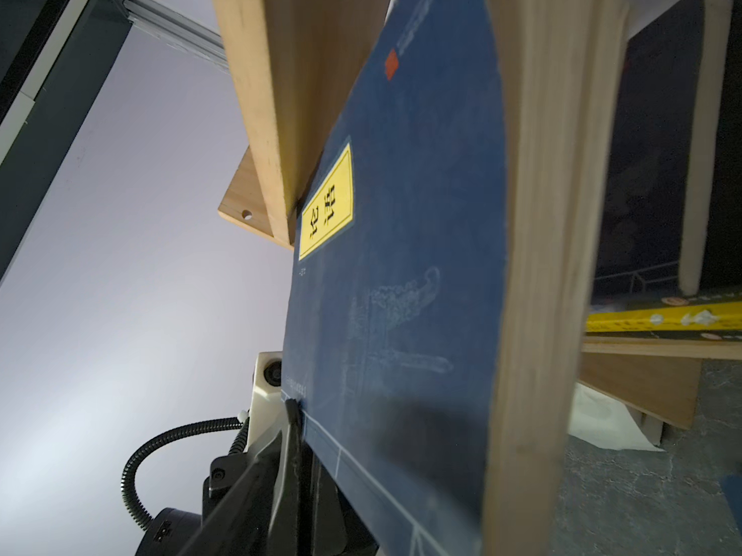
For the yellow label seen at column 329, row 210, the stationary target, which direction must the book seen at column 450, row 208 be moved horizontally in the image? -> Left
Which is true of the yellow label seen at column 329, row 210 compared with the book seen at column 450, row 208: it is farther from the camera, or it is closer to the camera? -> Farther
